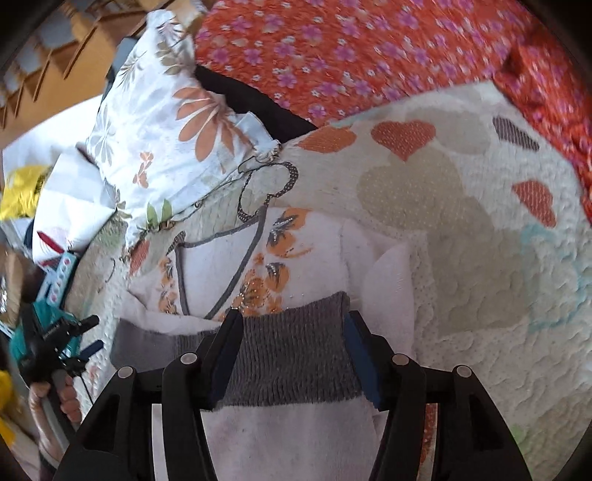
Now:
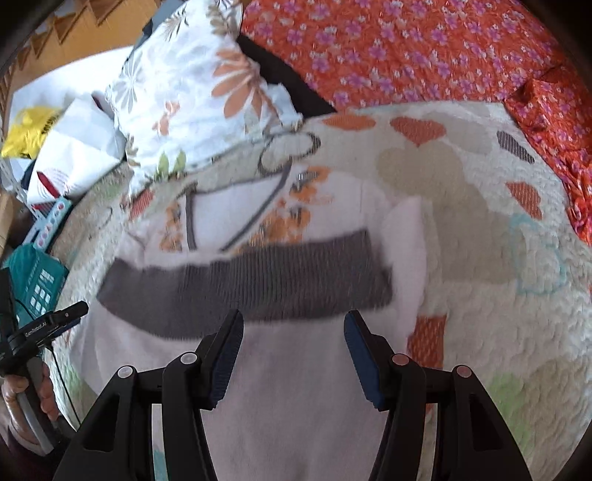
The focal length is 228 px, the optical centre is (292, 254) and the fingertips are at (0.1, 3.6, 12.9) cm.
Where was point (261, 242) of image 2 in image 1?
[242, 308]
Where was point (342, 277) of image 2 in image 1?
[316, 356]
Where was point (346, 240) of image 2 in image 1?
[322, 307]
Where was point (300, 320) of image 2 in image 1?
[274, 406]
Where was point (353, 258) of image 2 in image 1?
[328, 332]
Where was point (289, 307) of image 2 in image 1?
[264, 392]
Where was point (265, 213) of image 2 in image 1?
[244, 272]
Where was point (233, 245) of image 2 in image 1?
[218, 309]
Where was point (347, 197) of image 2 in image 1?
[327, 244]
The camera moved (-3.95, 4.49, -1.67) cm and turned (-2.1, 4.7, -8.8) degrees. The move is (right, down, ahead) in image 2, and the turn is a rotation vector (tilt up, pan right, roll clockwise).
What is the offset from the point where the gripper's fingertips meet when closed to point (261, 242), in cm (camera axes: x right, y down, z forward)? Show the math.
Match in image 1: (242, 308)
Lens distortion: small
Without the rotation = (242, 308) rotated by (2.1, -4.7, 8.8) degrees = (215, 291)
Disparity in y = 291 - 242 = 49 px
Pixels from centre = 291 - 254 = 37 px
Depth = (focal length * move down - pixels from centre * move ahead) / disparity = (228 * 4.49 - 37 * (-1.67)) / 49 = (1023.72 - (-61.79)) / 49 = 1085.51 / 49 = 22.2 cm
Right of the camera = (x - centre x) * depth / focal length = (261 - 292) * 22.2 / 228 = -3.0 cm
Down from the camera = (y - centre y) * depth / focal length = (242 - 254) * 22.2 / 228 = -1.2 cm
From the fingertips = (right, down, depth) - fingertips = (-3.0, -1.2, 22.2) - (0.1, 3.6, 12.9) = (-3.1, -4.8, 9.3) cm
Between the fingers? no
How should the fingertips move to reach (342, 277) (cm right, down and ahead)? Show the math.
Match in image 1: (316, 356)
Lens distortion: too large to triangulate
Depth ≈ 15.5 cm
Right of the camera = (x - centre x) * depth / focal length = (342 - 292) * 15.5 / 228 = 3.4 cm
Down from the camera = (y - centre y) * depth / focal length = (277 - 254) * 15.5 / 228 = 1.6 cm
From the fingertips = (right, down, depth) - fingertips = (3.4, 1.6, 15.5) - (0.1, 3.6, 12.9) = (3.3, -2.0, 2.6) cm
Between the fingers? no
